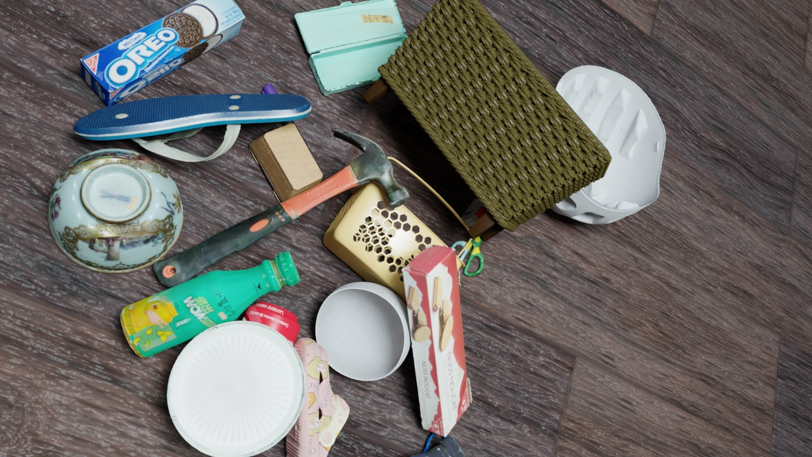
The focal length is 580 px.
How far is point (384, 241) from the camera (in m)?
0.783
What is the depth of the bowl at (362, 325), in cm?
80.2
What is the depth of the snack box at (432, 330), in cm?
79.0
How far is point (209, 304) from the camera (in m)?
0.686
